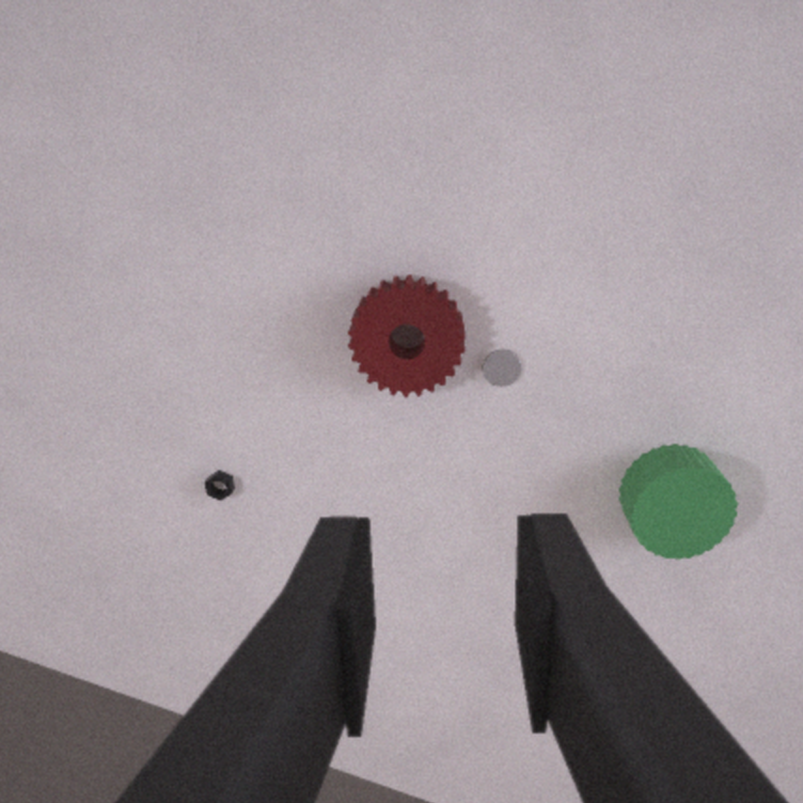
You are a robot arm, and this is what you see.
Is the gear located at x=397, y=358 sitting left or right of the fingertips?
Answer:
Left.
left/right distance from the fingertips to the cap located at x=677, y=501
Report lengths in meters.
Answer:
0.116 m to the right.
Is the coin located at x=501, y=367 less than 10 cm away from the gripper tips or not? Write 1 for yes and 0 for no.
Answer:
0
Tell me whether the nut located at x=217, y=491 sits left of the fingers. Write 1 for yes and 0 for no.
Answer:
1
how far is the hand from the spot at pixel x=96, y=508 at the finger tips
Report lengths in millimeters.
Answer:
318 mm.
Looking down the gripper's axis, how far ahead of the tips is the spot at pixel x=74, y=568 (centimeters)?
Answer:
24.0 cm.
